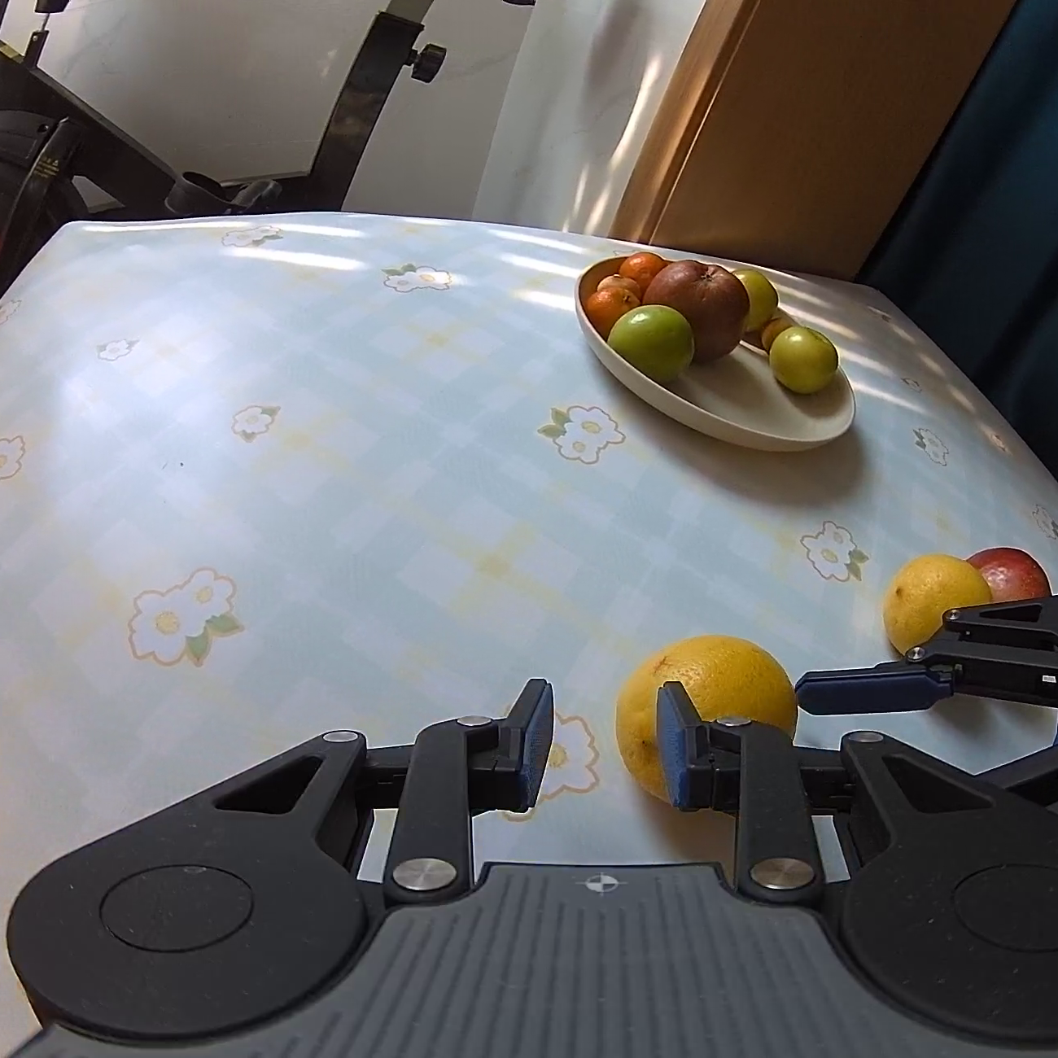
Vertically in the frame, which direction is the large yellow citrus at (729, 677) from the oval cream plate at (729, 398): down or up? down
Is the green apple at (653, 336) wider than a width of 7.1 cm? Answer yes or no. no
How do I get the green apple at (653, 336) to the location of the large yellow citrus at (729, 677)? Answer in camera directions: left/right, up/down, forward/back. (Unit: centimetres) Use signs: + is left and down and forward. (-1.1, 15.3, -13.4)
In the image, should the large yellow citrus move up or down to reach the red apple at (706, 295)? up
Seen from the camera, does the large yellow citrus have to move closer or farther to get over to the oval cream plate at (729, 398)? farther
